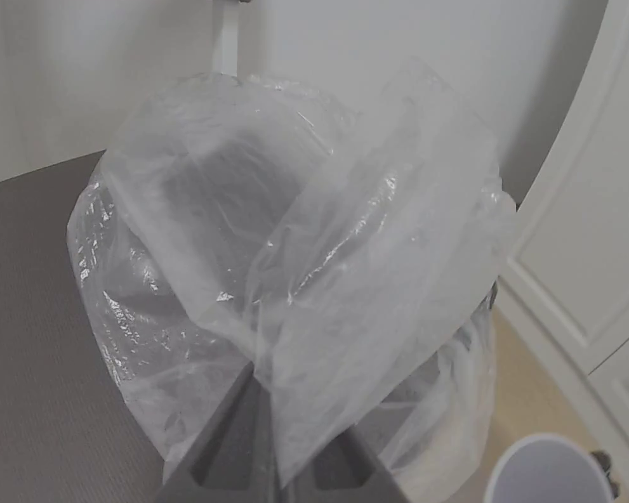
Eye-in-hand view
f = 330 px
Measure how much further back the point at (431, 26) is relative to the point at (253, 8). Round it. 5 in
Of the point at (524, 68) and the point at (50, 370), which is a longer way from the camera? the point at (524, 68)
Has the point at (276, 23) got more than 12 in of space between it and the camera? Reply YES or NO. YES
